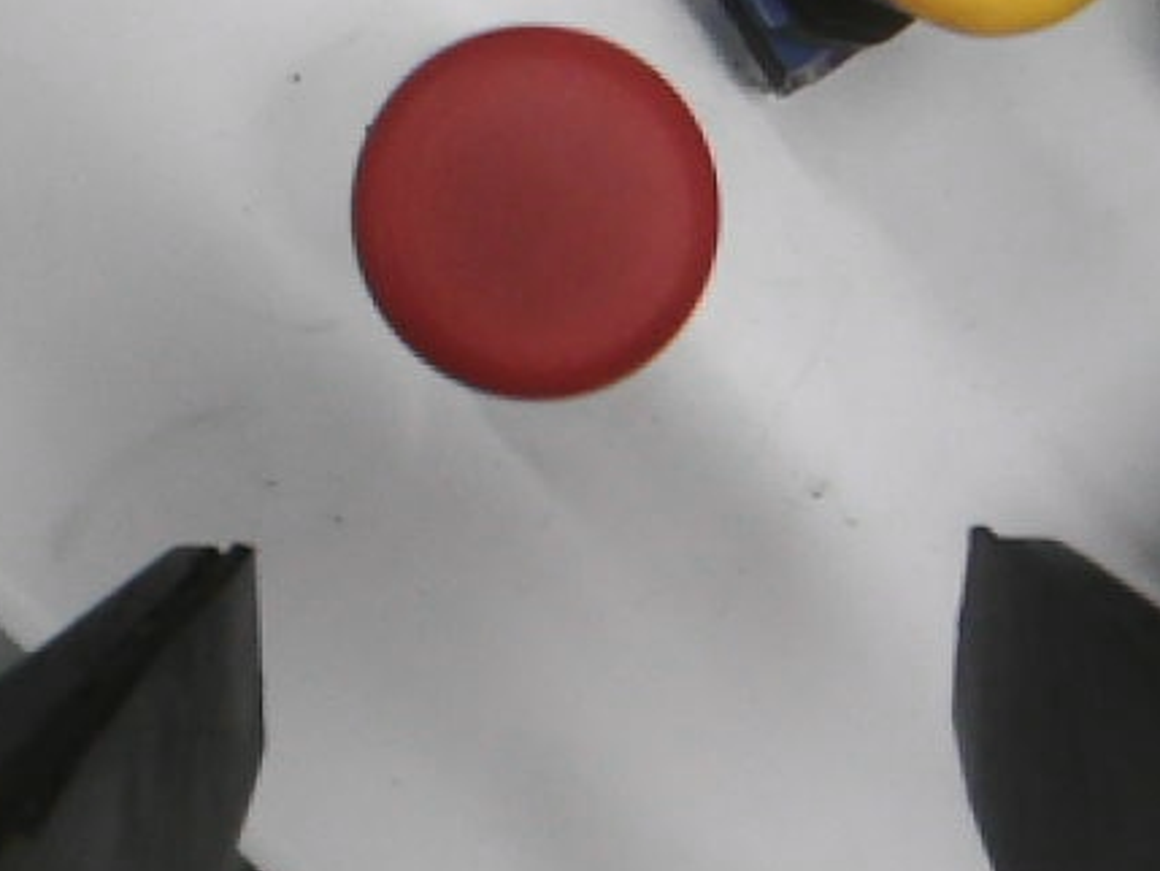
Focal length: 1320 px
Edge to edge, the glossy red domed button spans 38 millimeters.
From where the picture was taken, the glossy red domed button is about 135 millimeters away.
